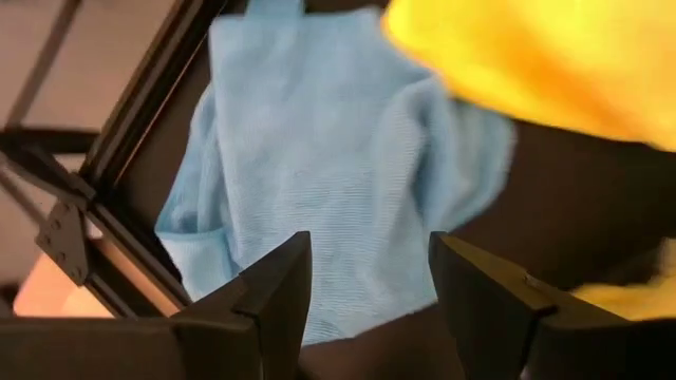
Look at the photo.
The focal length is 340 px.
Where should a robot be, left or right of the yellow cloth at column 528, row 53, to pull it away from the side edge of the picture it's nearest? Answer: Left.
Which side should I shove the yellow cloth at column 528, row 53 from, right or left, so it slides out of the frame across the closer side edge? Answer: Left.
